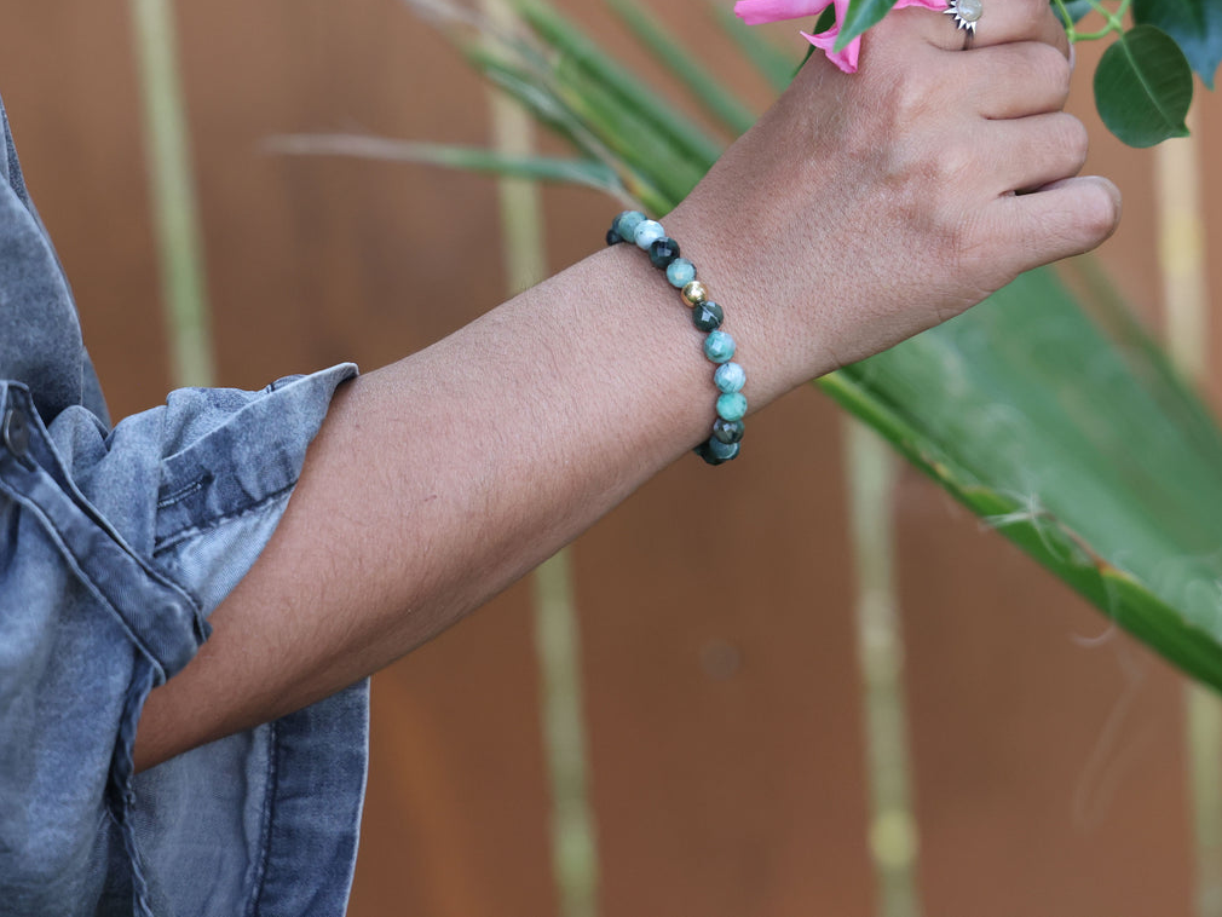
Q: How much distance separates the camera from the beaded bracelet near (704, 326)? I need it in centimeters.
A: 46.2 centimeters, roughly.
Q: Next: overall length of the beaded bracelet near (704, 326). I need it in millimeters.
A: I'd say 63 millimeters.
